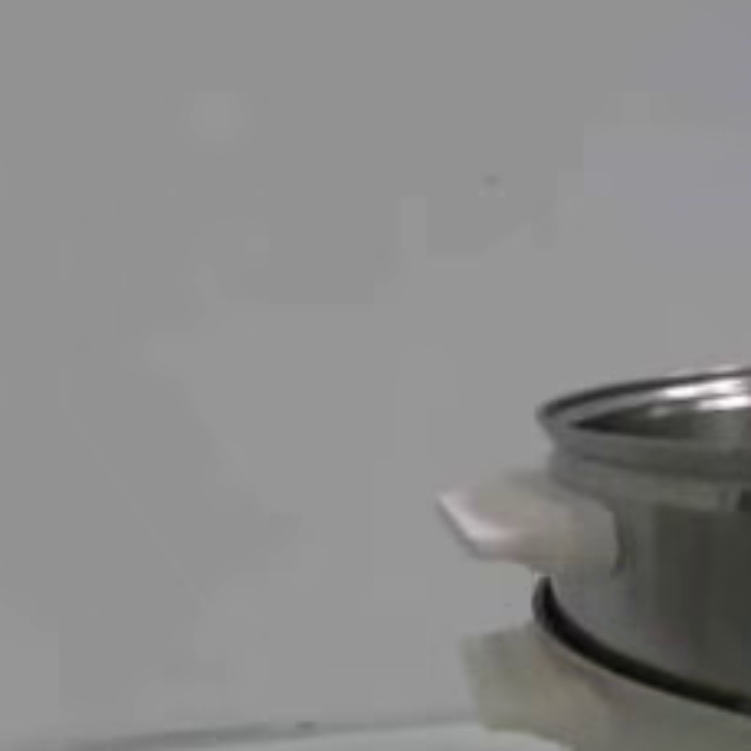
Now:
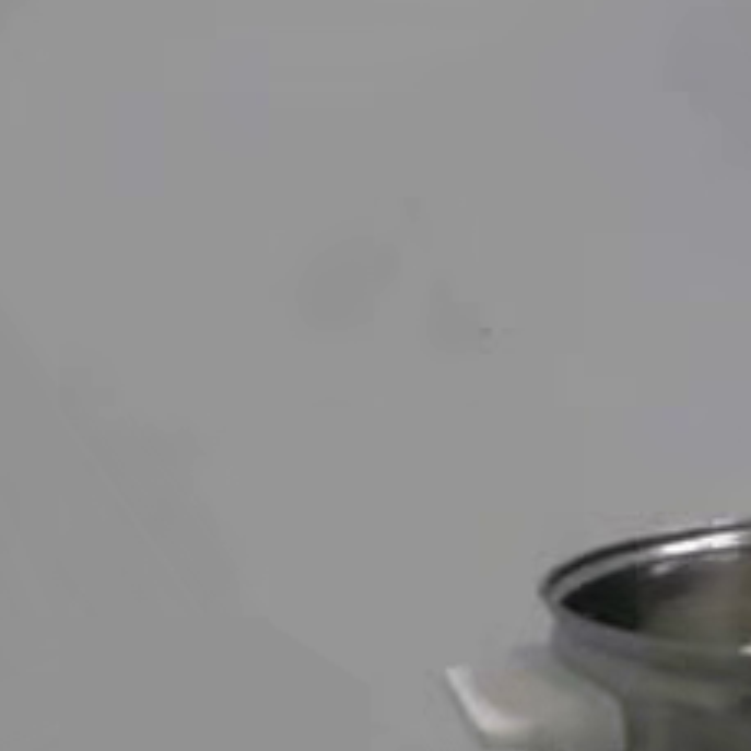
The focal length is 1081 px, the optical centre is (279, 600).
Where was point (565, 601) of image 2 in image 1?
[566, 425]
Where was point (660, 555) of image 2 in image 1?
[663, 398]
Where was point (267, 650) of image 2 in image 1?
[264, 508]
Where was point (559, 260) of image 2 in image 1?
[574, 106]
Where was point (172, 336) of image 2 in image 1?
[172, 177]
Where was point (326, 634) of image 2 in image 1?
[324, 492]
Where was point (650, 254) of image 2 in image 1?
[670, 102]
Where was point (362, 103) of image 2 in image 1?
out of view
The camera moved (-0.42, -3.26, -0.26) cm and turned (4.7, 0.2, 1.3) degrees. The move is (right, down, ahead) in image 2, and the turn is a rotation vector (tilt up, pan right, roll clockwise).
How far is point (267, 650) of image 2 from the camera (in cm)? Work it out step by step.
Same point in image 1: (264, 508)
Lens distortion: small
With the camera's turn undone = (264, 508) rotated by (-4.7, -0.2, -1.3) degrees = (259, 597)
Shift in y = 597 - 650 = -53 px
Pixels from centre = 597 - 600 = -3 px
Depth = (focal length × move down - pixels from centre × move ahead) / shift = (1081 × (-3.26) - (-3) × (-0.26)) / (-53) = (-3524.06 - 0.78) / (-53) = -3524.84 / (-53) = 66.5 cm
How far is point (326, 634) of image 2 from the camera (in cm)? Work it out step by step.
Same point in image 1: (324, 492)
Lens distortion: small
With the camera's turn undone = (324, 492) rotated by (-4.7, -0.2, -1.3) degrees = (319, 580)
Shift in y = 580 - 634 = -54 px
Pixels from centre = 580 - 600 = -20 px
Depth = (focal length × move down - pixels from centre × move ahead) / shift = (1081 × (-3.26) - (-20) × (-0.26)) / (-54) = (-3524.06 - 5.2) / (-54) = -3529.26 / (-54) = 65.4 cm
